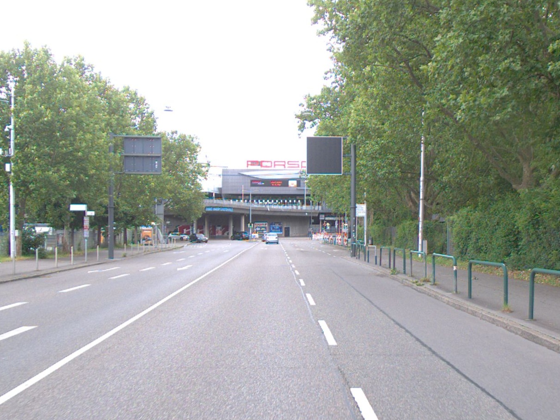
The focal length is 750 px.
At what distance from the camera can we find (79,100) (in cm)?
4310

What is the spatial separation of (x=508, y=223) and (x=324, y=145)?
2233 cm

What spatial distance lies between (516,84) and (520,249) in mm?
8811

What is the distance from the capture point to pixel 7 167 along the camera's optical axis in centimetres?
4223

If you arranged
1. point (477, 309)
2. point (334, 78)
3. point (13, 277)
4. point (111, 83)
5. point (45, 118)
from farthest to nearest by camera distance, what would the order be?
point (334, 78) > point (111, 83) > point (45, 118) > point (13, 277) > point (477, 309)

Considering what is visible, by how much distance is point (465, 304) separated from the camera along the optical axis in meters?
16.1

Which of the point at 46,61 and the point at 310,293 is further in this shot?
the point at 46,61

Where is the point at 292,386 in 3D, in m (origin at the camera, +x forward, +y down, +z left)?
(7.62, 1.73, -0.13)

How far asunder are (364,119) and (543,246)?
2388 cm

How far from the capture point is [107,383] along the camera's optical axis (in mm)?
7952

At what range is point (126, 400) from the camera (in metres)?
7.02

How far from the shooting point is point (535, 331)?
11.4m

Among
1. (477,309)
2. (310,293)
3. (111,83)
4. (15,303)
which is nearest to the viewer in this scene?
(477,309)

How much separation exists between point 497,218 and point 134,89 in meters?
49.3

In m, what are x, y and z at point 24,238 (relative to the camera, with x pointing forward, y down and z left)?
(46.20, 1.65, 15.35)

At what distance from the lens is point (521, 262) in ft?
83.8

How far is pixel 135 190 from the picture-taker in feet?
234

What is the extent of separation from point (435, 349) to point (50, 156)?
38.5 metres

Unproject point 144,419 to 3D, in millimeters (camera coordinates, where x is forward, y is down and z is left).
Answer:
(6269, 1662, 1128)

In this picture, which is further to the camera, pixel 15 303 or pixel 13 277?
pixel 13 277

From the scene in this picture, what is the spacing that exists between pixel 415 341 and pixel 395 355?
1.36 meters

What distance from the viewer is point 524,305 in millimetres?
15189
